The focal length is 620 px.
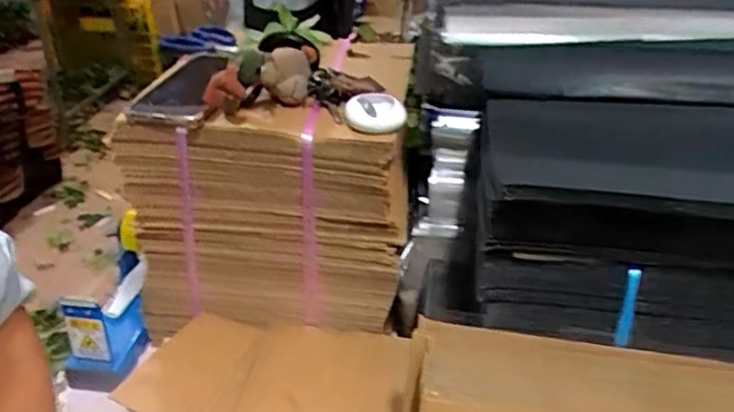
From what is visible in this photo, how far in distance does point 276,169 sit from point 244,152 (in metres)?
0.04

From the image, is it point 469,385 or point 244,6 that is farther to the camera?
point 244,6

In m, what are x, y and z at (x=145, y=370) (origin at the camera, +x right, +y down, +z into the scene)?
(-0.226, 0.168, 0.635)

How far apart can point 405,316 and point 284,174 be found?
25.3 centimetres

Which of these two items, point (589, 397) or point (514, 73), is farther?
point (514, 73)

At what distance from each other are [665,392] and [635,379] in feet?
0.07

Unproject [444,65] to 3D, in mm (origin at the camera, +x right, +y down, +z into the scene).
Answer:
(77, -139, 615)

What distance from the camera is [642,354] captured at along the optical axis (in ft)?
1.52

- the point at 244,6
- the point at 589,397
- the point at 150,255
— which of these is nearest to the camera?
the point at 589,397

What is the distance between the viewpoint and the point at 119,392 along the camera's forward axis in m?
0.60

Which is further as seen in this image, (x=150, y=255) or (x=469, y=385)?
(x=150, y=255)

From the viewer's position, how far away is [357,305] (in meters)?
0.71

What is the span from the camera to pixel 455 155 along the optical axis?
69.7 centimetres

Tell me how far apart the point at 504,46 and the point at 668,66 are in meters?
0.15

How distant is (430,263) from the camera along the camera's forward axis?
713mm

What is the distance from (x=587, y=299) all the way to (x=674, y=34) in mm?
241

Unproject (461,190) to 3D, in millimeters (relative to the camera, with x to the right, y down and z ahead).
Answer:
(107, -18, 709)

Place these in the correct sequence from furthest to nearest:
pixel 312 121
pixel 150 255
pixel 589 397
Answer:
pixel 150 255
pixel 312 121
pixel 589 397

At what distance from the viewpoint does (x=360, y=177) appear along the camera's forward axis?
62.6 centimetres

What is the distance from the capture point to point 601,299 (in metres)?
0.47

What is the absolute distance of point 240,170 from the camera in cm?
64.0

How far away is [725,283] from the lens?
1.473 feet

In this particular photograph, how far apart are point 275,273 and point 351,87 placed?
22.0 centimetres
